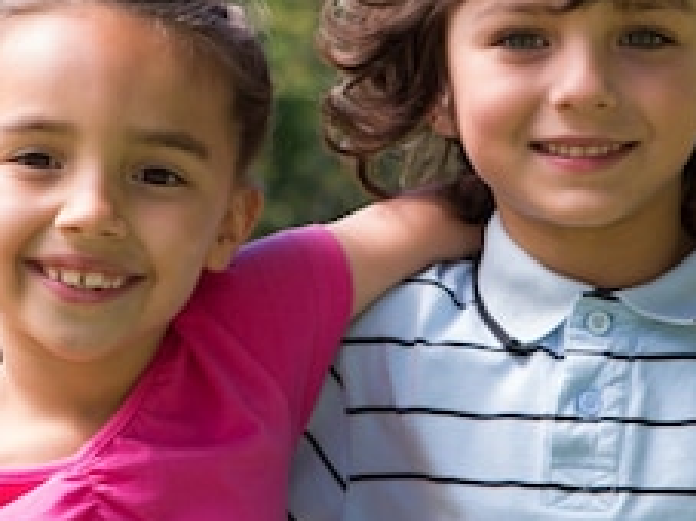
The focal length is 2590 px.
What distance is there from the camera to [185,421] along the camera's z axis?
2.01 meters

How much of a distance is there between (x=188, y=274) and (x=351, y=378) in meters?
0.22

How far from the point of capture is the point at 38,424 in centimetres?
201

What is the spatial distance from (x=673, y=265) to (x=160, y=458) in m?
0.46

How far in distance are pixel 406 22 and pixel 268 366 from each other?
1.04 feet

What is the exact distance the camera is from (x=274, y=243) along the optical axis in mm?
2164

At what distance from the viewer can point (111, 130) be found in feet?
6.41

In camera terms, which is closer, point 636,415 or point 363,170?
point 636,415

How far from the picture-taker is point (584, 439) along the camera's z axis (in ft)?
6.63

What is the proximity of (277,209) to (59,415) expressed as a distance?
10702 millimetres

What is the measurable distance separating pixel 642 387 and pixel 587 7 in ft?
0.98

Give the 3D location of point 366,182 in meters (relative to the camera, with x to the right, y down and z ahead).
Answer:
(0.02, -0.07, 2.43)

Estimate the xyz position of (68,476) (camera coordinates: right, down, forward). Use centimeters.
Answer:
(-21, 16, 194)

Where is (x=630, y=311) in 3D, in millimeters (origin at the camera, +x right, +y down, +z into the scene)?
(223, 40, 2069)

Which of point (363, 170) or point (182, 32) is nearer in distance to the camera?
point (182, 32)

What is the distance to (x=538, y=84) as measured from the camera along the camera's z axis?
202cm

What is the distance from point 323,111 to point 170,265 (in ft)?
1.33

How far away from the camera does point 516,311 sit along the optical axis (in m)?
2.11

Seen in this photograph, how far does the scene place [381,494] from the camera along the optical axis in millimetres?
2116

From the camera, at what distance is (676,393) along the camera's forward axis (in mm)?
2021

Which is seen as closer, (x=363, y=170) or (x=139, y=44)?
(x=139, y=44)
